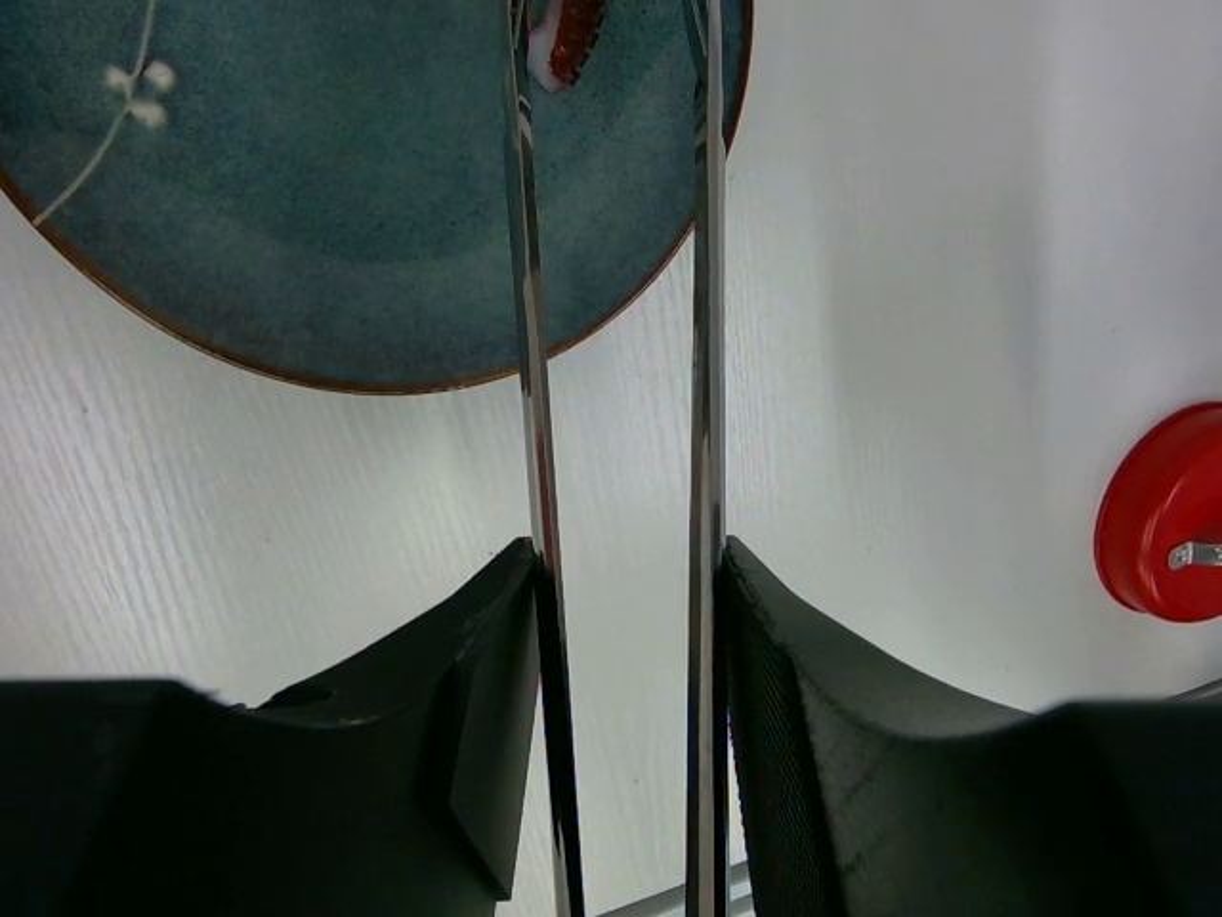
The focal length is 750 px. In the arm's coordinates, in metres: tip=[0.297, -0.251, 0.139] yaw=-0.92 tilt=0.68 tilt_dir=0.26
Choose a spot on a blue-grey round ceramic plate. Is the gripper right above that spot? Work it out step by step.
Blue-grey round ceramic plate: at (291, 195)
Where the gripper would land: (528, 433)
Gap right in the image ≈ -0.068 m
Gap up in the image ≈ 0.077 m
Image right, in the arm's axes = (cos(yaw), sin(yaw)) = (cos(-0.92), sin(-0.92)) = (0.606, -0.796)
Image up, in the arm's axes = (-sin(yaw), cos(yaw)) = (0.796, 0.606)
Move = gap right × image right + gap up × image up = -0.068 × (0.606, -0.796) + 0.077 × (0.796, 0.606) = (0.020, 0.101) m
New position = tip + move = (0.297, -0.251) + (0.020, 0.101) = (0.317, -0.150) m
Distance to move = √(0.020² + 0.101²) = 0.103 m
Lined up (within 0.02 m)? 0.103 ≥ 0.02, so no
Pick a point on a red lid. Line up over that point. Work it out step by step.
Red lid: at (1159, 507)
Where the gripper would land: (528, 433)
Gap right in the image ≈ 0.284 m
Gap up in the image ≈ -0.050 m
Image right, in the arm's axes = (cos(yaw), sin(yaw)) = (cos(-0.92), sin(-0.92)) = (0.606, -0.796)
Image up, in the arm's axes = (-sin(yaw), cos(yaw)) = (0.796, 0.606)
Move = gap right × image right + gap up × image up = 0.284 × (0.606, -0.796) + (-0.050) × (0.796, 0.606) = (0.132, -0.256) m
New position = tip + move = (0.297, -0.251) + (0.132, -0.256) = (0.429, -0.507) m
Distance to move = √(0.132² + (-0.256)²) = 0.288 m
Lined up already (within 0.02 m)? 0.288 ≥ 0.02, so no
